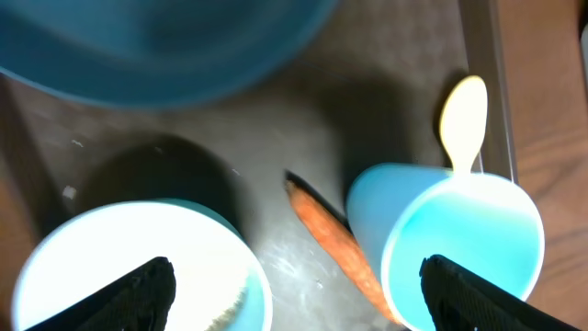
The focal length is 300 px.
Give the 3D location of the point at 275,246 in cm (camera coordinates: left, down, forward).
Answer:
(1.4, 5.4, 20.2)

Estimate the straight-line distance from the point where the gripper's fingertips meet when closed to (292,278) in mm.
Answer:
122

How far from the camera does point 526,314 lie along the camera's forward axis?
60 mm

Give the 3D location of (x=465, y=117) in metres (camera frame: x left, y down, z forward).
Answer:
(-0.112, -0.033, 0.197)

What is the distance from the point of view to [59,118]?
0.169m

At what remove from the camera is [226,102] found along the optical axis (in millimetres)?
182

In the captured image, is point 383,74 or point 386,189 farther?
point 383,74

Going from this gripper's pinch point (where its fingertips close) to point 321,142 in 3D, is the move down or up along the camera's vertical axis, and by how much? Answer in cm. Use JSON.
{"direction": "up", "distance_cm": 5.0}

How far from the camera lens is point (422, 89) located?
199 millimetres

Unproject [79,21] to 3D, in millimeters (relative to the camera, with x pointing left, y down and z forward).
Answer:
(118, -78, 160)

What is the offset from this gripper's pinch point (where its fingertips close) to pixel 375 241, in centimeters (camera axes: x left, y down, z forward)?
(-3.7, 0.0, 4.0)

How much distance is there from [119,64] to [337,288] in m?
0.197

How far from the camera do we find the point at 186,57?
0.169 metres

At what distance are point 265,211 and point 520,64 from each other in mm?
206

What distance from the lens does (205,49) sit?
0.171 m

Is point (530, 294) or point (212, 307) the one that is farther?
point (530, 294)

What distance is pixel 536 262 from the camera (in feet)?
0.429

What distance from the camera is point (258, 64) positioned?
0.468 feet

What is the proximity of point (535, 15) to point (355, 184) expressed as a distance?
0.171 m

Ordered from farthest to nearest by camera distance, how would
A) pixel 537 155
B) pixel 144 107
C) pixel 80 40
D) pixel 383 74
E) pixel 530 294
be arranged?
pixel 530 294, pixel 537 155, pixel 383 74, pixel 80 40, pixel 144 107

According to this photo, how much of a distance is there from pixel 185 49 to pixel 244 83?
60 millimetres

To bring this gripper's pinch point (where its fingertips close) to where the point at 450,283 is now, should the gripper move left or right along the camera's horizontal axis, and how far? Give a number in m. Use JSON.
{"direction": "right", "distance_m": 0.043}

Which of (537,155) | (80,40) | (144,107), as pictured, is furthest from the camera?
(537,155)

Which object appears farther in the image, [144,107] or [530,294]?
[530,294]

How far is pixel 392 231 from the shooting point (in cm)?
11.9
